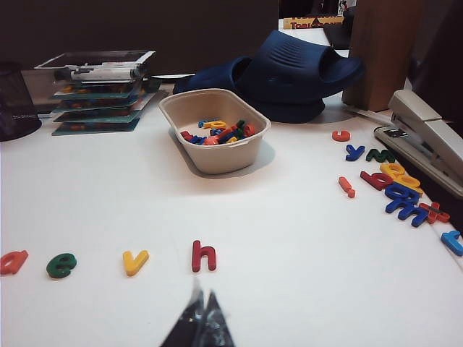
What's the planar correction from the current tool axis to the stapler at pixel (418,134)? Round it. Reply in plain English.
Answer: In the gripper's frame, pointing the fingers straight at the stapler at pixel (418,134) calls for a shift of 8 in to the right and 3 in down.
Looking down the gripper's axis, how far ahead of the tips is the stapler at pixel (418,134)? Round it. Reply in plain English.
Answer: The stapler at pixel (418,134) lies ahead of the gripper tips, along the gripper axis, by 11 in.
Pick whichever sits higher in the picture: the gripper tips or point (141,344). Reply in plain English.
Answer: In the picture, the gripper tips appear higher than point (141,344).
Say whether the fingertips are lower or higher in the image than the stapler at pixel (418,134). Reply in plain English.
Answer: The fingertips are lower in the image.
